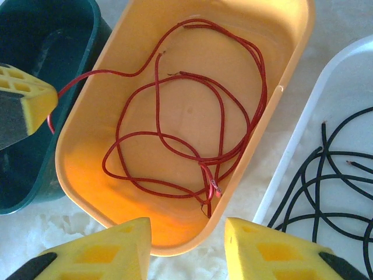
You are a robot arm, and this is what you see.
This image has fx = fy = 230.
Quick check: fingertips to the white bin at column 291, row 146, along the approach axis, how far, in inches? 2.7 inches
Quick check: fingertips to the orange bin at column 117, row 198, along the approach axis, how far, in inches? 4.6 inches
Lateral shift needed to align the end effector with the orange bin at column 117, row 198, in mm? left 72 millimetres
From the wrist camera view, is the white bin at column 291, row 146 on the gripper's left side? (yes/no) no
